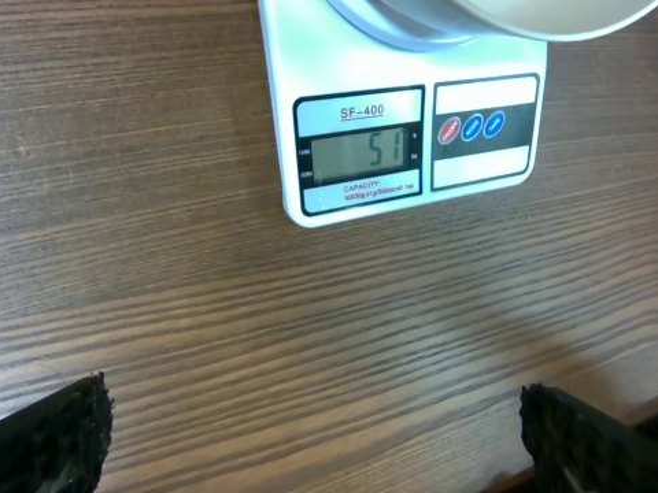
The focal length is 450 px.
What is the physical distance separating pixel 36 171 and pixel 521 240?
0.890 ft

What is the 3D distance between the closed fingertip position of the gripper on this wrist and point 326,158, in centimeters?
13.6

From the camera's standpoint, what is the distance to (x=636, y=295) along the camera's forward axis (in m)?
0.348

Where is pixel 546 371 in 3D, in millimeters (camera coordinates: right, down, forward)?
(162, 94, 331)

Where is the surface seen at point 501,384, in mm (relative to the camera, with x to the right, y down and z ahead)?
(123, 98, 317)

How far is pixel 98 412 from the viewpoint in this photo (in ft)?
0.298

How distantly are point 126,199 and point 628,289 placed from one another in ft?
1.172

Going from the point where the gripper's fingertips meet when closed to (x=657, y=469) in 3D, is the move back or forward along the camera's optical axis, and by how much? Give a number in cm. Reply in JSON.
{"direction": "back", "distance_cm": 3.3}

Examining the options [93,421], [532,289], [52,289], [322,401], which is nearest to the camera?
[93,421]

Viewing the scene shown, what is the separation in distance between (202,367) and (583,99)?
0.921ft

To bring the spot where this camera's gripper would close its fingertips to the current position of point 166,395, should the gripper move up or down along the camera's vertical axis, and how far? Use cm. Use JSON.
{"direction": "down", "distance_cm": 4.3}

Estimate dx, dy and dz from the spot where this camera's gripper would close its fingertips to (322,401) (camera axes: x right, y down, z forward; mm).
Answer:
(-2, 59, 170)

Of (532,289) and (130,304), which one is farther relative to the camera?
(532,289)

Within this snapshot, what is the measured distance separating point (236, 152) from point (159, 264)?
0.212ft

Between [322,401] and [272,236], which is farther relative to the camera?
[322,401]

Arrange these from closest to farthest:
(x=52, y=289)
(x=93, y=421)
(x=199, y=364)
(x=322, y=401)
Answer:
(x=93, y=421), (x=52, y=289), (x=199, y=364), (x=322, y=401)

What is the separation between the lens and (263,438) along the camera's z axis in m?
0.256

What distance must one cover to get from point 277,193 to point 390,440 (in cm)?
18.1

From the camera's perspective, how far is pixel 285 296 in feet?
0.785

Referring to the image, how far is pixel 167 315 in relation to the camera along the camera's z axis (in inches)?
8.61

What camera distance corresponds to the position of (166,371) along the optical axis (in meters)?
0.226

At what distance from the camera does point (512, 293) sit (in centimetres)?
29.9

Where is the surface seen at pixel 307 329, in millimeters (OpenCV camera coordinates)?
(-12, 46, 249)

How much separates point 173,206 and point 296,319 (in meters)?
0.089

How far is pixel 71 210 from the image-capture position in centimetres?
19.2

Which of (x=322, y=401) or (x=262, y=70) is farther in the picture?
(x=322, y=401)

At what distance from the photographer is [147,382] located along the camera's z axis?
22.3 cm
